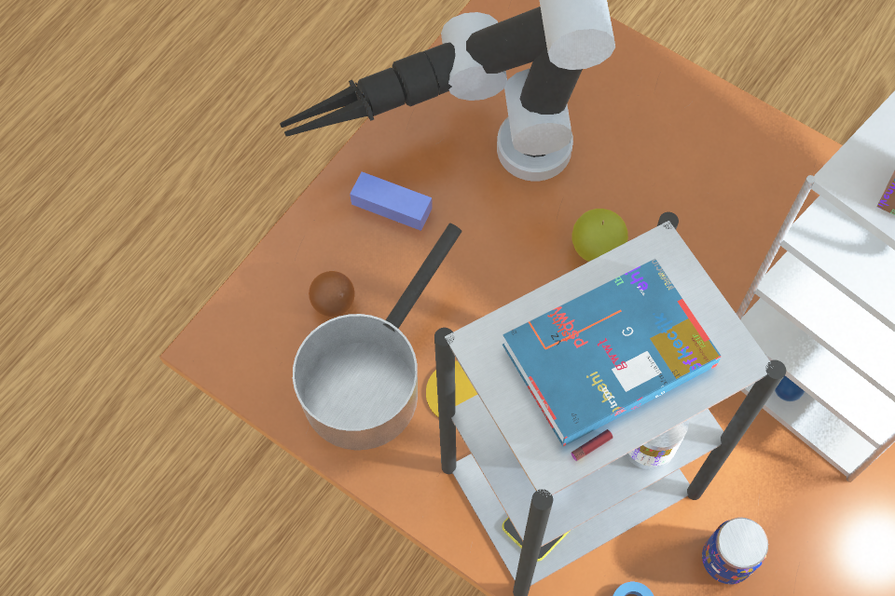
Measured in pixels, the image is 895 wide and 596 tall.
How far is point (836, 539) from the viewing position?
1.63 meters

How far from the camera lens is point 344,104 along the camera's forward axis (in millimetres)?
1793

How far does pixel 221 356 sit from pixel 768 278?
779 millimetres

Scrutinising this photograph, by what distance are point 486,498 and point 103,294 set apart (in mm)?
1234

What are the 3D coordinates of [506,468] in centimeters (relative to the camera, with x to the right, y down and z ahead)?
(7.0, 20.3, 143.0)

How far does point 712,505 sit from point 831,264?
44.8cm

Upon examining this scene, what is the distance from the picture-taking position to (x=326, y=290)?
1722 mm

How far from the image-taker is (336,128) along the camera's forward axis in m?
2.73

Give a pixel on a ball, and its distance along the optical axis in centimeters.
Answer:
[331, 293], 172.2 centimeters

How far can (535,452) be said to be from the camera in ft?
3.92

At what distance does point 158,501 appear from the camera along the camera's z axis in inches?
93.64

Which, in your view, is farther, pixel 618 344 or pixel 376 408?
pixel 376 408

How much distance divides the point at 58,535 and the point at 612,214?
1300 mm

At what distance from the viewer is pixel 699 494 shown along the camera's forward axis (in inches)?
64.11

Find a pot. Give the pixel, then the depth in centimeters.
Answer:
[364, 369], 173.7 centimeters

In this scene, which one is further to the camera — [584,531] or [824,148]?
[824,148]

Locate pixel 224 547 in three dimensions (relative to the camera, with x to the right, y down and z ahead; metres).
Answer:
(-0.433, 0.483, 2.340)

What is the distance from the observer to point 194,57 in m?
2.81

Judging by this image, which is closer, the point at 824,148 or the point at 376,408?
the point at 376,408
